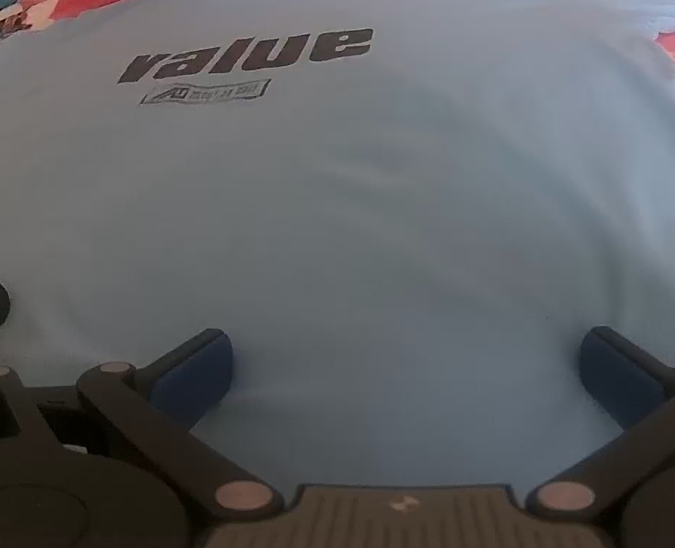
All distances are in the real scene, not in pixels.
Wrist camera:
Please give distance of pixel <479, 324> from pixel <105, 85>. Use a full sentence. The distance from pixel <479, 324> to pixel <105, 85> is 29.5cm.
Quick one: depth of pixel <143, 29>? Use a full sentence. The distance from the camera to pixel <143, 29> is 39.6cm.
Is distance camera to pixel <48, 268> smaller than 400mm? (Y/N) Y
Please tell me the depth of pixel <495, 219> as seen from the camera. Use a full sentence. The camera is separated from pixel <495, 219> by 17.4cm.
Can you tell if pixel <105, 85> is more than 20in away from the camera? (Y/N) N
